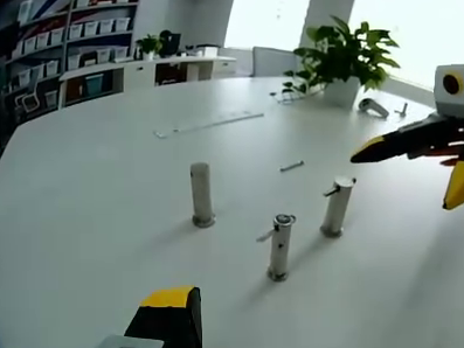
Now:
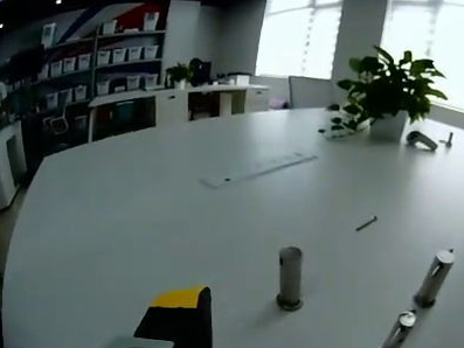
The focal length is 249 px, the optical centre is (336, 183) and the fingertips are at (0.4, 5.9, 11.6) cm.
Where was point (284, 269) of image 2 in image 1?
[195, 184]
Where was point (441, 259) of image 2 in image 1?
[339, 183]
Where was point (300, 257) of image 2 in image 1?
[209, 170]
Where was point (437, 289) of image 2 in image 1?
[341, 218]
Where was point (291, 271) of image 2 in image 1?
[201, 183]
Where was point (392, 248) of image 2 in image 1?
[312, 187]
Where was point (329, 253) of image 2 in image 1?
[250, 187]
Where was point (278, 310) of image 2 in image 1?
[192, 226]
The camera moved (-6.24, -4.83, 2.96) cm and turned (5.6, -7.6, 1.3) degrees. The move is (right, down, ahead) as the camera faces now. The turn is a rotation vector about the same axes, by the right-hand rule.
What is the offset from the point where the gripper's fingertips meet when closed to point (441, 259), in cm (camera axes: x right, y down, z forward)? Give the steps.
Same point in image 1: (339, 183)
Lens distortion: too large to triangulate
Estimated depth ≈ 20.9 cm
Right of the camera ≈ 9.7 cm
Down from the camera ≈ 7.1 cm
Offset = (right, down, depth) - fingertips = (9.7, 7.1, 20.9) - (0.4, 5.9, 11.6) = (9.3, 1.2, 9.3) cm
Is that point where the fingertips would close? no
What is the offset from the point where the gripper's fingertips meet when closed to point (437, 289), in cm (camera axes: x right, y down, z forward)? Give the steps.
Same point in image 1: (341, 218)
Lens distortion: too large to triangulate
Estimated depth ≈ 22.0 cm
Right of the camera ≈ 10.2 cm
Down from the camera ≈ 10.6 cm
Offset = (right, down, depth) - fingertips = (10.2, 10.6, 22.0) - (0.4, 5.9, 11.6) = (9.8, 4.7, 10.4) cm
Is that point where the fingertips would close? no
